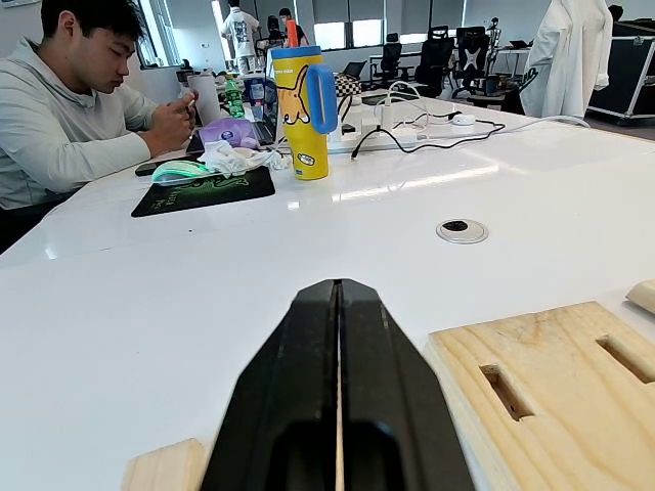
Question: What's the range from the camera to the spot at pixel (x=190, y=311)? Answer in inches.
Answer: about 11.8 in

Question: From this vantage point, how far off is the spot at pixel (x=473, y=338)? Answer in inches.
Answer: about 8.3 in

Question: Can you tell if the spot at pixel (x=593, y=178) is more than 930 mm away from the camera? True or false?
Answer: false

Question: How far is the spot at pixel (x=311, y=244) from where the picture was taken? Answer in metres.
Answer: about 0.387 m

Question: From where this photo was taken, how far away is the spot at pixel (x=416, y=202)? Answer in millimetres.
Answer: about 469 mm

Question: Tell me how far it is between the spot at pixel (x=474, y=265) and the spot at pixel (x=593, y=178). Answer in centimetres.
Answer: about 33.4 cm

